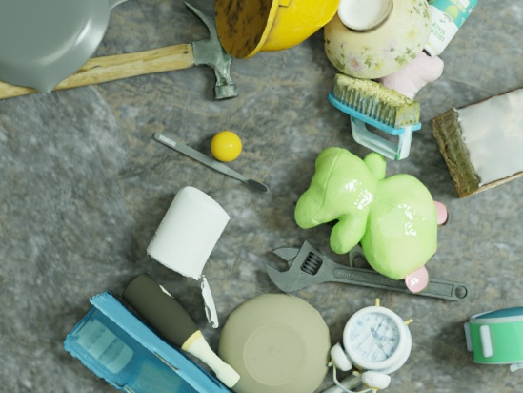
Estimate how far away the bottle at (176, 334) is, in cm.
111.9
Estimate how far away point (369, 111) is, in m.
1.100
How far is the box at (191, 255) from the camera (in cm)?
112.1
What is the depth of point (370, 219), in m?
1.061
